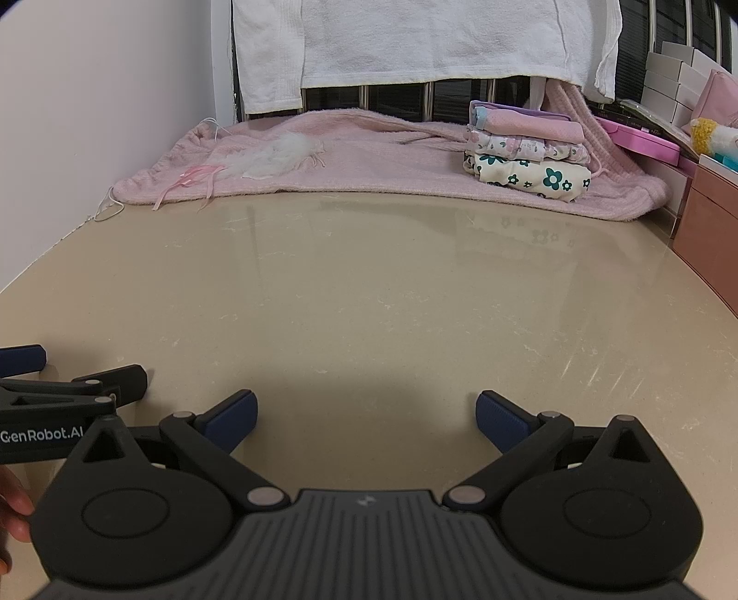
Find the depth of the pink knit blanket at <360, 162>.
~17.9 inches
1.8 inches: is pixel <520, 438> farther than that from the camera? (yes/no)
yes
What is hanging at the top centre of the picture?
A white cloth
how far away is the pink knit blanket at <360, 162> from pixel <520, 438>
~17.6 inches
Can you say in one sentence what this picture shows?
A black gripper with dark blue tips is held over a mostly bare beige surface, with a pink blanket and folded cloths at the far end.
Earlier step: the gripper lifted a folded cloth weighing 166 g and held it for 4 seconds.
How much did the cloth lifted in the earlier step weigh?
166 g
What is the distance between the camera and pixel <382, 193>?
~15.7 inches
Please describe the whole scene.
A shiny beige surface fills the middle of the view, with the open jaws of a black gripper in front and part of another gripper and some fingertips at the left. At the back, a pink blanket lies along the edge with a small stack of folded patterned cloths on it, beneath a white cloth hanging over metal bars. Boxes and other items are piled at the right.
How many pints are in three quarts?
There are six pints in three quarts.
